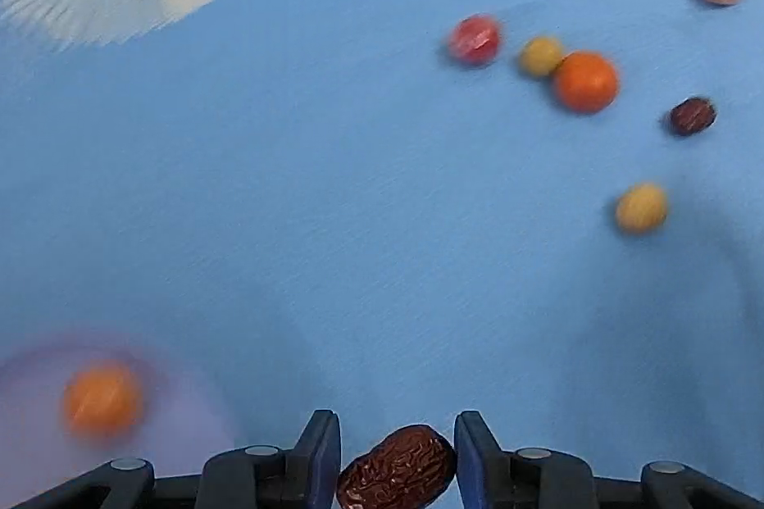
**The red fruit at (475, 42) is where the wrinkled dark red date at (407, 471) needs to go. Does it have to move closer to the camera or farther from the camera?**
farther

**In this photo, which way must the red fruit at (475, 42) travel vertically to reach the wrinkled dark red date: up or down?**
down

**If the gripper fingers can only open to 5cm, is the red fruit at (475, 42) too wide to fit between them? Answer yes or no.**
No

